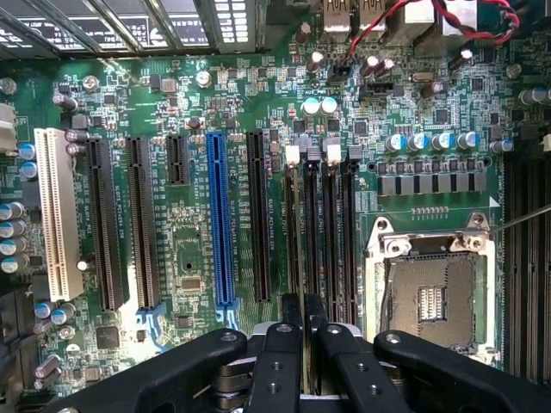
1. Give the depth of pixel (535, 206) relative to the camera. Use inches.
7.6
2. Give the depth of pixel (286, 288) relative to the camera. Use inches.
7.5
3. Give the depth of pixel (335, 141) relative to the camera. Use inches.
7.1
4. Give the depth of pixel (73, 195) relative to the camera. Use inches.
7.0
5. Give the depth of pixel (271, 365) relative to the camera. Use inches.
3.4
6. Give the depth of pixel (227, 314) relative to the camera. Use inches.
7.0
